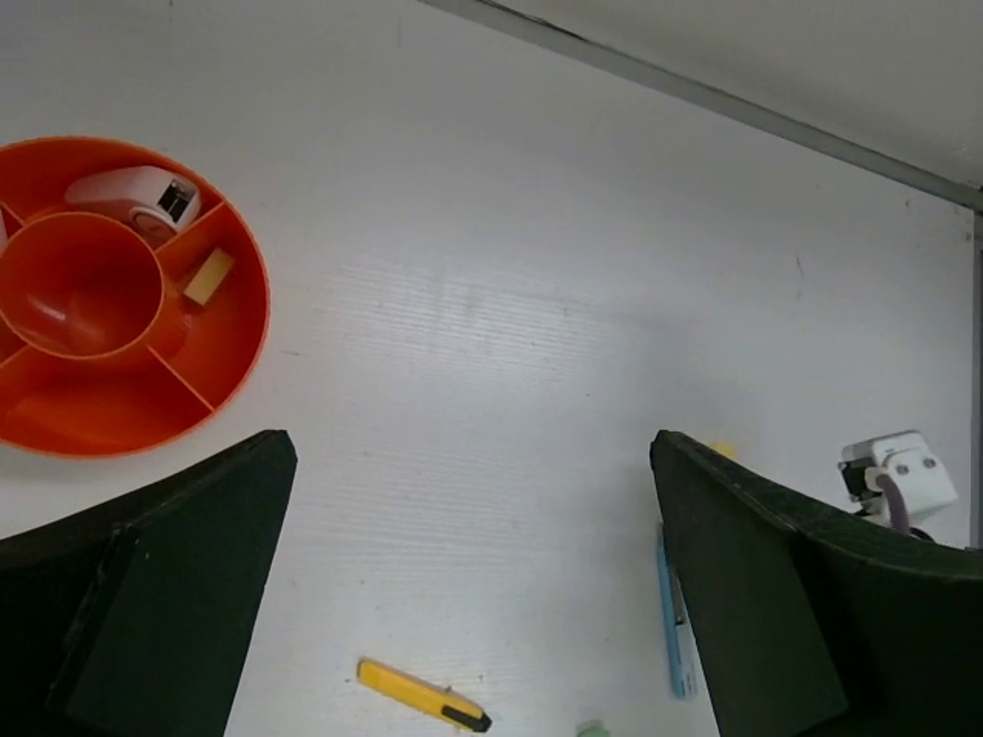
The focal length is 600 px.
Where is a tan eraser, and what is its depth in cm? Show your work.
Location: (208, 274)
Edges: (193, 299), (225, 252)
Span in the image = √((225 - 193)² + (299 - 252)²) = 57 px
Actual span ≈ 3.1 cm
Distance from the camera = focal length × actual span / span in the image = 600 × 3.1 / 57 = 32.6 cm
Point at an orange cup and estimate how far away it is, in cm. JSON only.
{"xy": [92, 407], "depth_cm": 30.2}
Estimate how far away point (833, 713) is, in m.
0.07
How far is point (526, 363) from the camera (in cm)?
45.1
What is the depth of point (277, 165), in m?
0.39
